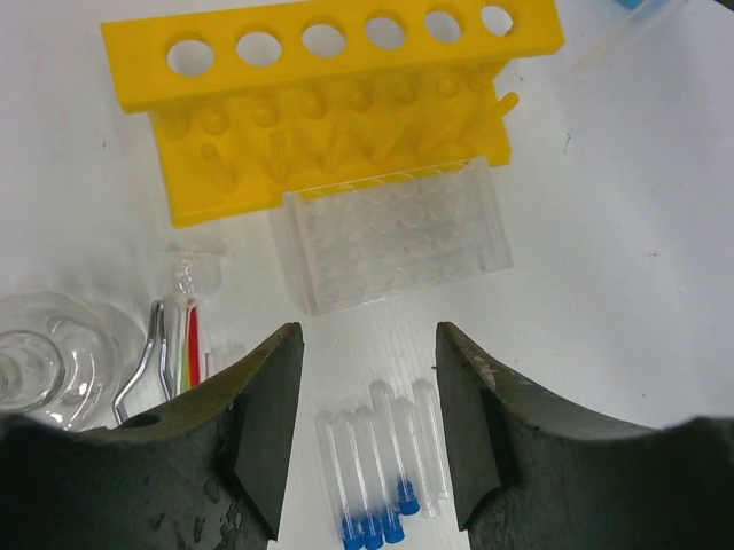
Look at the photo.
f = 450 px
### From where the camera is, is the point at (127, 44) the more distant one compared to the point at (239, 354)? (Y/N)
N

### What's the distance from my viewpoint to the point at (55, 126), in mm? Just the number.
272

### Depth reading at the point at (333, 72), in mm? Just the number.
216

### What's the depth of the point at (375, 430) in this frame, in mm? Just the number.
294

